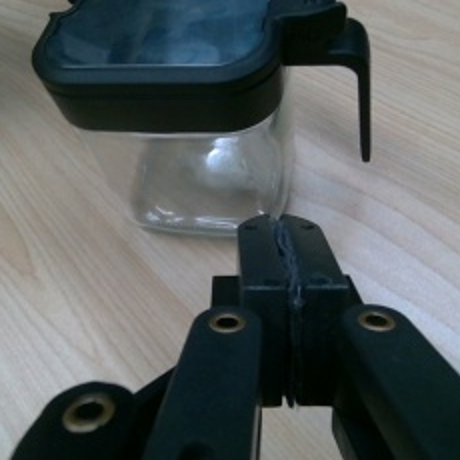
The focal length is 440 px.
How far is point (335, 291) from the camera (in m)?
0.076
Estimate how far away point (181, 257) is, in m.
0.186
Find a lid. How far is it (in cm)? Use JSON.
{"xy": [165, 55], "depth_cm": 11.8}
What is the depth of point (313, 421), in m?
0.148
